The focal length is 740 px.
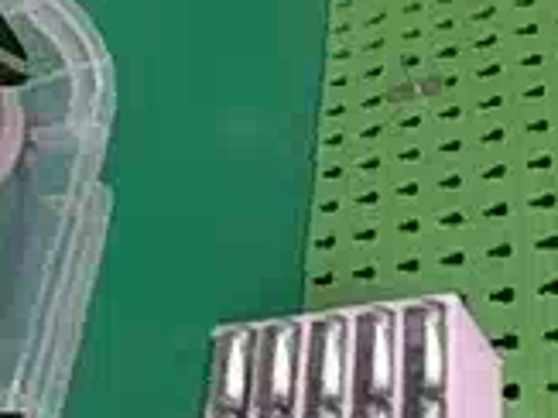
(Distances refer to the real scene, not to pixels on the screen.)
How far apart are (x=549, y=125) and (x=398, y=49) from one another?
25.3 centimetres

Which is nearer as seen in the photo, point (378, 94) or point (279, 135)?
point (279, 135)

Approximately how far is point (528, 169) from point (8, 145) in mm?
573

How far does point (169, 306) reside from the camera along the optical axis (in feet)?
2.04

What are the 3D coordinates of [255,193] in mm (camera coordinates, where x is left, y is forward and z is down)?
(23, 784, -15)

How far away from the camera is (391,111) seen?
3.006ft

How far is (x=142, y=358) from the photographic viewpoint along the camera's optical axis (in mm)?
576

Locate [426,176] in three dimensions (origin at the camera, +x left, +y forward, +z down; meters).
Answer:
(-0.168, 0.835, -0.037)

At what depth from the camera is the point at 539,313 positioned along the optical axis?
68.2 cm

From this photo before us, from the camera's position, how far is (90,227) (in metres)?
0.35

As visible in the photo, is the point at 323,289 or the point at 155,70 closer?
the point at 155,70

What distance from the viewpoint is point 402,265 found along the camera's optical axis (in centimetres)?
79.0

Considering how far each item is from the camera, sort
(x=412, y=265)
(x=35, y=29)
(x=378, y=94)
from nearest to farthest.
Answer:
(x=35, y=29), (x=412, y=265), (x=378, y=94)

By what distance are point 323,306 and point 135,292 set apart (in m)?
0.28

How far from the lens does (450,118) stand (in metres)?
0.87

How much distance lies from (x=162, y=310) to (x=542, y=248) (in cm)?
37.7

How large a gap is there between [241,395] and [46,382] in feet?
1.03

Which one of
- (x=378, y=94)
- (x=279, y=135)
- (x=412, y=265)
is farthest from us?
(x=378, y=94)

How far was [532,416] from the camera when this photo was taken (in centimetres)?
63.4

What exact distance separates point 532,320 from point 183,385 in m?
0.33

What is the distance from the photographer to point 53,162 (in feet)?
1.18

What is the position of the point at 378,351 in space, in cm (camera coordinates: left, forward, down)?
(-7.8, 56.6, 11.0)

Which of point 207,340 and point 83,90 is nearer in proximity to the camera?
point 83,90
